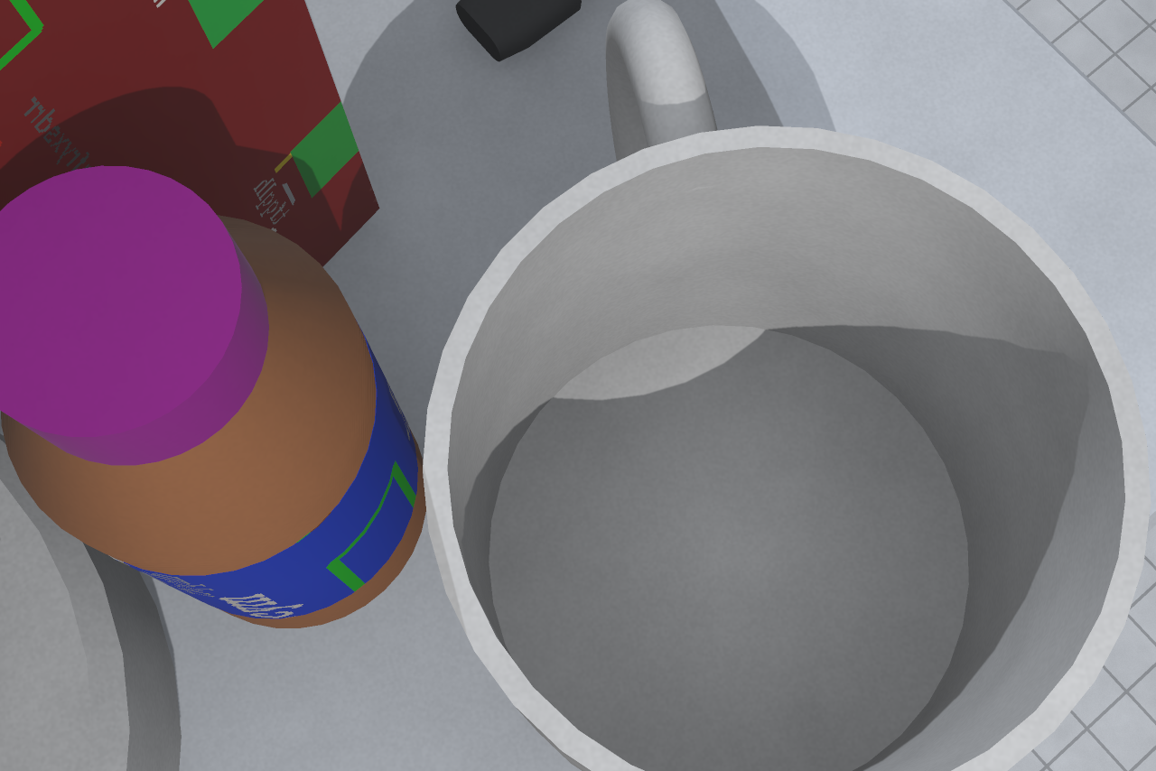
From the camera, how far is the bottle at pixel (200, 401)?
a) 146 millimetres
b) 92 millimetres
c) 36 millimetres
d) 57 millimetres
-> a
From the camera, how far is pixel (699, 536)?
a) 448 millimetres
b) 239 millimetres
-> b
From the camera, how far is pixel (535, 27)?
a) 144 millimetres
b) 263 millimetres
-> b
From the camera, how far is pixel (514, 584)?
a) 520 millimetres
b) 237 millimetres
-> b
